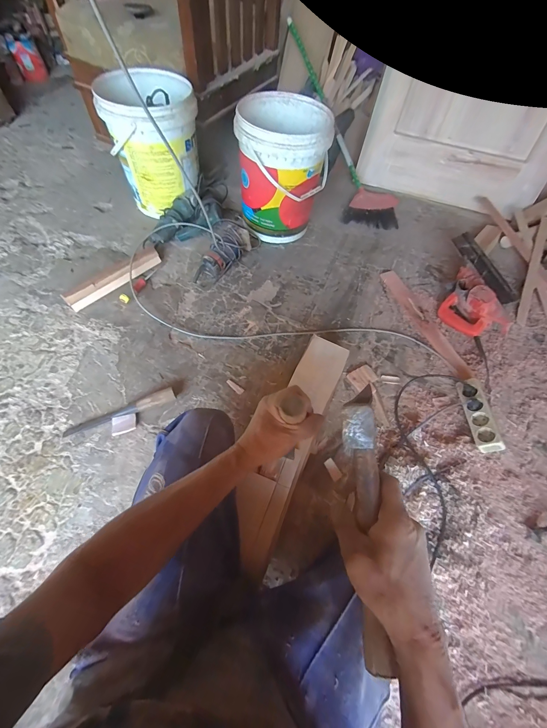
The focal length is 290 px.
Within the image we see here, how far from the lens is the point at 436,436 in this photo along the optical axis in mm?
780

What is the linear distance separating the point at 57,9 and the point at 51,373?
1.360 metres

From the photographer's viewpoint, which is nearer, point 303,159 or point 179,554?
point 179,554

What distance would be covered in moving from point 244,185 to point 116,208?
563mm

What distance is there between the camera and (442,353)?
3.038ft

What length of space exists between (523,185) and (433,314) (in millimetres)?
801

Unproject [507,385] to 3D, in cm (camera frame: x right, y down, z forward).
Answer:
(70.9, 6.7, 89.0)

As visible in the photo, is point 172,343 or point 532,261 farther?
point 532,261

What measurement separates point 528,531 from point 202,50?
69.15 inches

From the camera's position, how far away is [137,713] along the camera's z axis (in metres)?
0.271

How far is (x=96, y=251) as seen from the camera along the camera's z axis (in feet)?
3.494

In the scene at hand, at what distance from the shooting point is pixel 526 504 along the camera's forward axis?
71.2cm

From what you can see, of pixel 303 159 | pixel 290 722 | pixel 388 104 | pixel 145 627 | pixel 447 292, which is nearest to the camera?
pixel 290 722

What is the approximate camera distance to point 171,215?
107.7 cm

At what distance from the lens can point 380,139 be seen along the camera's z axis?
1.268 m

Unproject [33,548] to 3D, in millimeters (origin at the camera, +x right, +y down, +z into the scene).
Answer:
(-510, 393, 626)

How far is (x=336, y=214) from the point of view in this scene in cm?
125.1

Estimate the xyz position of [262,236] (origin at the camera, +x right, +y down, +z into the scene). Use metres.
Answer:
(-0.044, -0.492, 1.129)

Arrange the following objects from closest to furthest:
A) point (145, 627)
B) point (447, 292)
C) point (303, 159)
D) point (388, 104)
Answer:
point (145, 627) < point (303, 159) < point (447, 292) < point (388, 104)

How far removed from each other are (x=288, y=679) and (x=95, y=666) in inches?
8.98

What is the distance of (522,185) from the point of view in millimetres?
1235

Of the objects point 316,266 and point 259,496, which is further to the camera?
point 316,266

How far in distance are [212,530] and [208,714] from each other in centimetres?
20.0
